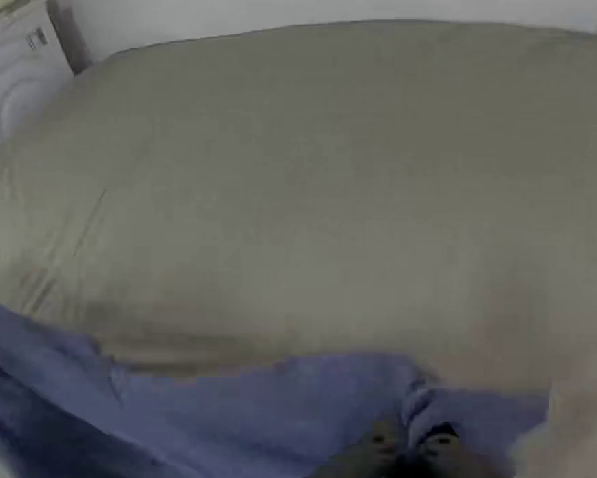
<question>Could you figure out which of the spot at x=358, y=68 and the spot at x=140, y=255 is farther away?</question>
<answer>spot at x=358, y=68</answer>
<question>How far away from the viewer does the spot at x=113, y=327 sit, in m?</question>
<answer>0.396</answer>
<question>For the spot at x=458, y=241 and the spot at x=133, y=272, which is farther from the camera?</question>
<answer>spot at x=133, y=272</answer>
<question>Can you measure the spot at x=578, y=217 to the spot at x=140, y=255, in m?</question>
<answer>0.489</answer>
